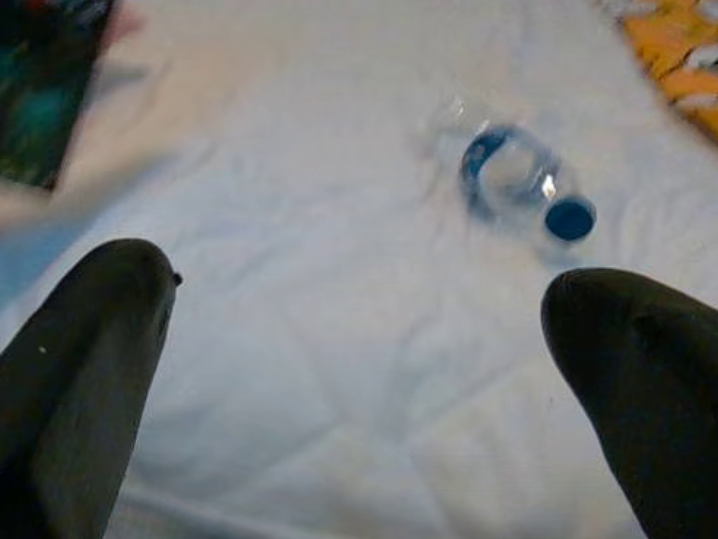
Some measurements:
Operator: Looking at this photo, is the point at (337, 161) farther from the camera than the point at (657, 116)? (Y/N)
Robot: N.
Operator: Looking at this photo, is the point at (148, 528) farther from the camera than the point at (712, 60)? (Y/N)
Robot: N.
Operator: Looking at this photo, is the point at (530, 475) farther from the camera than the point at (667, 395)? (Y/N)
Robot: Y.
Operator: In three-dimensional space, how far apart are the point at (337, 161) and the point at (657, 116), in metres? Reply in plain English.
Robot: Measured point to point, the point at (337, 161) and the point at (657, 116) are 0.370 meters apart.
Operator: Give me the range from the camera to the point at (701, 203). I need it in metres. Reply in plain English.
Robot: In this image, the depth of the point at (701, 203) is roughly 0.508 meters.
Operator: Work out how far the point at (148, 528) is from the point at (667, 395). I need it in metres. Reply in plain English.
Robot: Measured in 3D, the distance from the point at (148, 528) to the point at (667, 395) is 0.343 meters.
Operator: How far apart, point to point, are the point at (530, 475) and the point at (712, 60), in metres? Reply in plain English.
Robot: The straight-line distance between the point at (530, 475) and the point at (712, 60) is 0.680 meters.
